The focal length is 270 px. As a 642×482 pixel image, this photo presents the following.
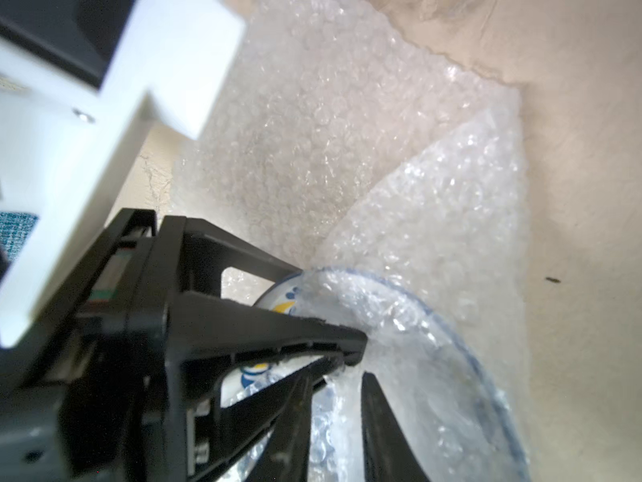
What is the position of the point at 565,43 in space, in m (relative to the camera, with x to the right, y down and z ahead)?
(0.111, -0.083, 0.115)

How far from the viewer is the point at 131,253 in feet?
0.326

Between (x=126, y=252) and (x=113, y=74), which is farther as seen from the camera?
(x=126, y=252)

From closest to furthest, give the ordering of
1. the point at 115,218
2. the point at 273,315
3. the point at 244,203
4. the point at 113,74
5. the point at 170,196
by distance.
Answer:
the point at 113,74
the point at 273,315
the point at 115,218
the point at 244,203
the point at 170,196

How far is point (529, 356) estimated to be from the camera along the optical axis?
11.3 centimetres

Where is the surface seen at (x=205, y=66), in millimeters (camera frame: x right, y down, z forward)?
(-28, -39, 67)

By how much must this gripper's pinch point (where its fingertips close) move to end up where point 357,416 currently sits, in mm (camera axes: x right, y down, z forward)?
(11, 24, 27)

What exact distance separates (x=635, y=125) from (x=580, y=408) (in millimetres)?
108

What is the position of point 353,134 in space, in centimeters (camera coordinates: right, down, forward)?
(2.1, -6.2, 16.9)

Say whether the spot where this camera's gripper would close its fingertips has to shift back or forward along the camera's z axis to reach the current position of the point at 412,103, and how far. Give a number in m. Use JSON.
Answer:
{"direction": "forward", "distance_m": 0.054}

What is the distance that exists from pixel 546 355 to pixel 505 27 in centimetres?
14.5

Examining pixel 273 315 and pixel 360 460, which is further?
pixel 360 460

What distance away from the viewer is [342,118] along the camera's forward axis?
6.84 inches

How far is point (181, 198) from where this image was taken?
26.3 centimetres

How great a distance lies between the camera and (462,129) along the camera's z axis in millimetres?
133

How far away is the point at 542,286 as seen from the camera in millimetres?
112

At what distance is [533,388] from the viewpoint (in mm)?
111

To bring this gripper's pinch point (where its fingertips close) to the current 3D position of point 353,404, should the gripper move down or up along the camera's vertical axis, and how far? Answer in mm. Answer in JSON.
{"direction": "down", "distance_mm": 19}

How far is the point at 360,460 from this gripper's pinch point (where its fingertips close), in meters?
0.051

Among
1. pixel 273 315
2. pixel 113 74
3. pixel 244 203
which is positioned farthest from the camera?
pixel 244 203

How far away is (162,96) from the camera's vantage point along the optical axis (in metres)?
0.067

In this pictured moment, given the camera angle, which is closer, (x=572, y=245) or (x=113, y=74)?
(x=113, y=74)

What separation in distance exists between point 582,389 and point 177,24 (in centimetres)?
17.5

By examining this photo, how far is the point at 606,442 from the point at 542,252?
7.0cm

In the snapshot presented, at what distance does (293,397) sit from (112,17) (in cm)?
9.7

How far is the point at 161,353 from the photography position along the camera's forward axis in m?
0.077

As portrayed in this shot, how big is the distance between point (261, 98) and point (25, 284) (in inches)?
7.46
